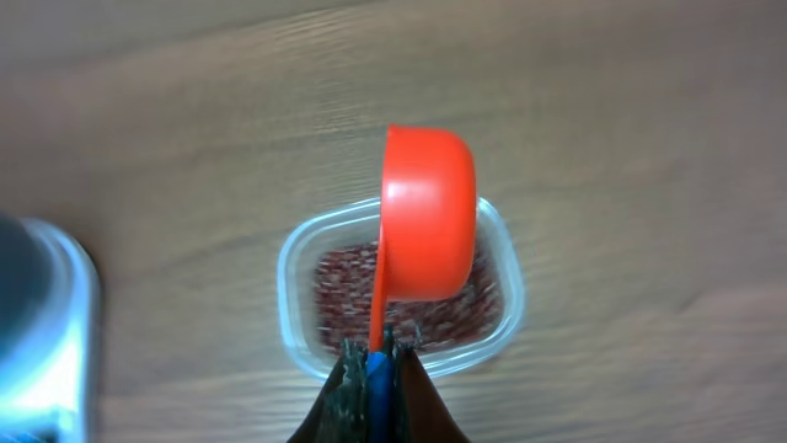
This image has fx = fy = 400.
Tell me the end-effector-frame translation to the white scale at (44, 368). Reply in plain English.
It's 0.272 m left, 0.163 m down and 0.160 m forward.
